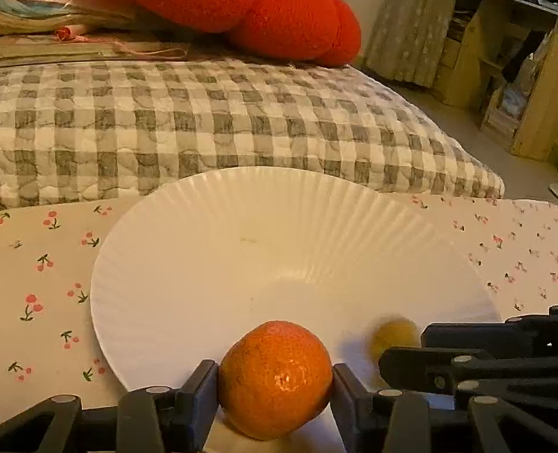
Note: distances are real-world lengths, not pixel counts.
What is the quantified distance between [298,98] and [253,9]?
0.110 metres

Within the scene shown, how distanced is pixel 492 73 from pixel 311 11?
6.849ft

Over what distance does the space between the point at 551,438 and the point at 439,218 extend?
321mm

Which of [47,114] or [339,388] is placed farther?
[47,114]

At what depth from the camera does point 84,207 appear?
0.939 ft

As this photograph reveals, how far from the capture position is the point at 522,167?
5.478 ft

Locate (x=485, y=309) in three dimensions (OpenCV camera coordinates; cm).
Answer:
(11.4, 4.3, 21.7)

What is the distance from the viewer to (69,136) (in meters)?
0.280

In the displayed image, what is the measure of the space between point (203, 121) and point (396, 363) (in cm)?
23.3

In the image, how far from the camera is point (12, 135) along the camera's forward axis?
261 mm

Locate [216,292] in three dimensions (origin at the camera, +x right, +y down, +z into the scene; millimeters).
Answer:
(-34, 36, 235)

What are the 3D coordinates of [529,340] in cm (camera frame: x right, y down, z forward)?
(10.8, 4.6, 16.0)

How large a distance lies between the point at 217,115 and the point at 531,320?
0.261m

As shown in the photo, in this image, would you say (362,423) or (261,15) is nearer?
(362,423)

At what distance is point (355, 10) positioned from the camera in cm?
215.1

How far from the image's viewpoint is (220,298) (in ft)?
0.767

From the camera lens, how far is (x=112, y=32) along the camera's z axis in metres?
0.452

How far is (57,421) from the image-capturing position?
0.249 feet

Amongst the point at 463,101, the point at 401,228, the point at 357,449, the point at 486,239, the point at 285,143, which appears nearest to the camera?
the point at 357,449

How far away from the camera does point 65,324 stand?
0.211m

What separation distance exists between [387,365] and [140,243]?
13.7 cm

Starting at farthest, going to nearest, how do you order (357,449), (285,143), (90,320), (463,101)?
(463,101) > (285,143) > (90,320) > (357,449)

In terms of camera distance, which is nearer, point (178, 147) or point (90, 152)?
point (90, 152)
